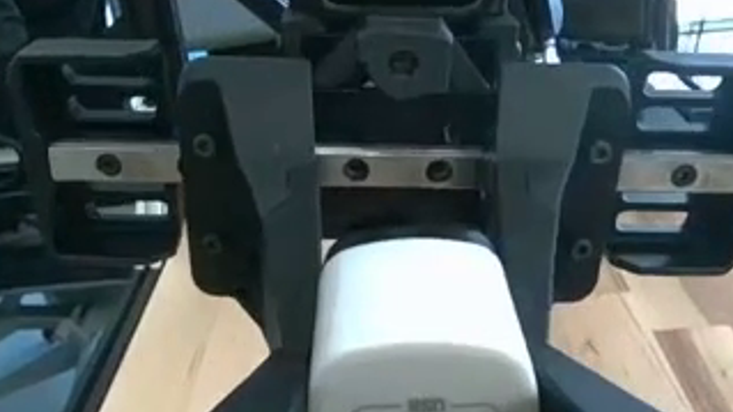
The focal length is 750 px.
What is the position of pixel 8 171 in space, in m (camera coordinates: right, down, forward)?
(-0.327, -0.031, 0.676)

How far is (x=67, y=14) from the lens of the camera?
112.1 cm

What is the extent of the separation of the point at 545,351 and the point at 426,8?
108mm

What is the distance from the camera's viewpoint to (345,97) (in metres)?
0.180

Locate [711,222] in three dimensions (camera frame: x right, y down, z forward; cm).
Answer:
(9.1, 0.4, 19.8)

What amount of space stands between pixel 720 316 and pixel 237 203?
0.362 metres

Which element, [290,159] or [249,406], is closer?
[249,406]

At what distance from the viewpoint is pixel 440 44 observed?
0.175m

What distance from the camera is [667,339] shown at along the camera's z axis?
1.379 feet

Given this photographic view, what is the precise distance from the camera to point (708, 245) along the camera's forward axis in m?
0.200

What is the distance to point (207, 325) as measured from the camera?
0.473 m

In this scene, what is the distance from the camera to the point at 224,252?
17.5 cm

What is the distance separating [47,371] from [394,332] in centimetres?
173.3

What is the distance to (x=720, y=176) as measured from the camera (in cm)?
18.5

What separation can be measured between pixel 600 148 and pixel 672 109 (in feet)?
0.113

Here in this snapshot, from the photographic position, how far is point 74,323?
1.296 meters

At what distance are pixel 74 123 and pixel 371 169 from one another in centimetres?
7.5

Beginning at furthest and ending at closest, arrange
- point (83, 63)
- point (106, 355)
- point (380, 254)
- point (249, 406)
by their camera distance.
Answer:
1. point (106, 355)
2. point (83, 63)
3. point (380, 254)
4. point (249, 406)

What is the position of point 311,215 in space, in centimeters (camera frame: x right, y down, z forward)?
(-1.0, 0.2, 13.6)

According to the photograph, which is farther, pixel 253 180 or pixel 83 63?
pixel 83 63

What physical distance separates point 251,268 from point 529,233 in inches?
2.72

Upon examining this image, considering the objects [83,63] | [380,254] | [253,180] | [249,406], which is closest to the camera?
[249,406]

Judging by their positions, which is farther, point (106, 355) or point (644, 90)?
point (106, 355)
